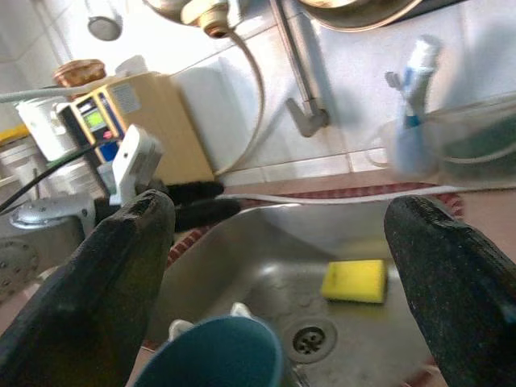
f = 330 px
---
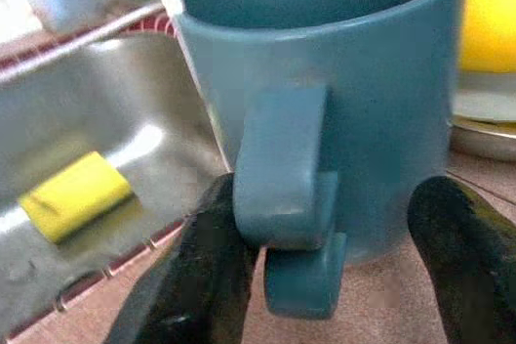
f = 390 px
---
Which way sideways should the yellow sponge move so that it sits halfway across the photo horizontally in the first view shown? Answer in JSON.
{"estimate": "left"}
